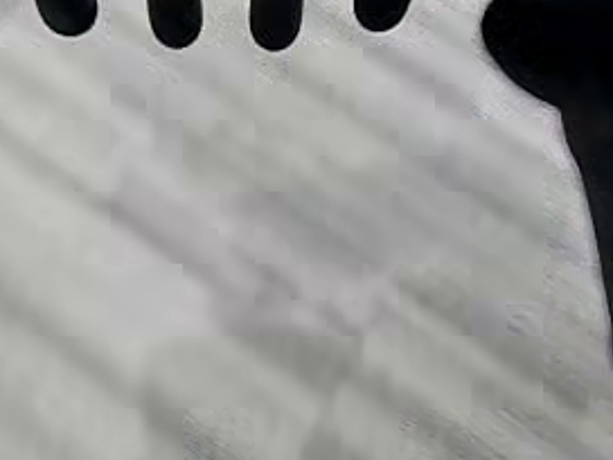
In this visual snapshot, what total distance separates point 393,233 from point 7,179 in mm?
353

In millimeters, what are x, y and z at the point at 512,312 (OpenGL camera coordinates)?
(189, -75, -668)

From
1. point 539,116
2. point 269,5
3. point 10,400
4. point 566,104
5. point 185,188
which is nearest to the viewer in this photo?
point 566,104

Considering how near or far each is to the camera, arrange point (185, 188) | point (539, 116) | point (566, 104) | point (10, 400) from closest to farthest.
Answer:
point (566, 104) < point (10, 400) < point (185, 188) < point (539, 116)

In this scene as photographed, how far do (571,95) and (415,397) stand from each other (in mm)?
594

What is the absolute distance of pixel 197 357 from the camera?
59.7cm

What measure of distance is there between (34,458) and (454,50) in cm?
55.8

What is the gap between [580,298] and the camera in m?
0.687

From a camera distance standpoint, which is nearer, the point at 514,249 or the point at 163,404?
the point at 163,404

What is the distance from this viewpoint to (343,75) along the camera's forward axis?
0.712 meters

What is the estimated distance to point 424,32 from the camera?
74.9 centimetres

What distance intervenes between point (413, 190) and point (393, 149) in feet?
0.149

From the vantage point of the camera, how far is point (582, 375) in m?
0.662

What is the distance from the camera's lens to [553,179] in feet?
2.374

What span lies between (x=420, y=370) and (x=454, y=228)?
0.141 m

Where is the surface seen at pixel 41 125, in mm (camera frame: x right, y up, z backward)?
(-243, 97, -632)

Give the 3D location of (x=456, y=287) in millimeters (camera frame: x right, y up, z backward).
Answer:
(138, -52, -664)

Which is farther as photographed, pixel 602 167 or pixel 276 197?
pixel 276 197

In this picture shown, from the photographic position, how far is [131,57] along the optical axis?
671mm

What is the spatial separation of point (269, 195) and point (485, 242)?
212mm

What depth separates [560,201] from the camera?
0.716m

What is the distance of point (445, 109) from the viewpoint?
2.375 feet

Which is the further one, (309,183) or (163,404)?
(309,183)
